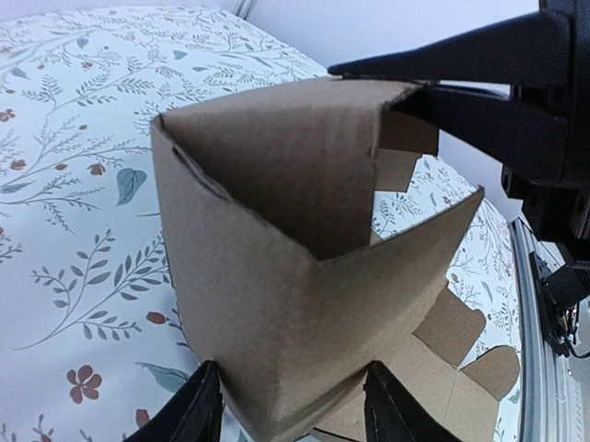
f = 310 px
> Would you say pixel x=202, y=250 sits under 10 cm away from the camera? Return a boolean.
true
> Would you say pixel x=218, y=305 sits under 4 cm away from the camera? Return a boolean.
false
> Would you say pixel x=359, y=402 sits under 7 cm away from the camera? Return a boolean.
false
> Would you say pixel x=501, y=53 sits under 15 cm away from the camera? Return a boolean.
true
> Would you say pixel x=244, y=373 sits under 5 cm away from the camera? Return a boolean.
false
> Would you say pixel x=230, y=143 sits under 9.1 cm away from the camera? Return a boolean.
true
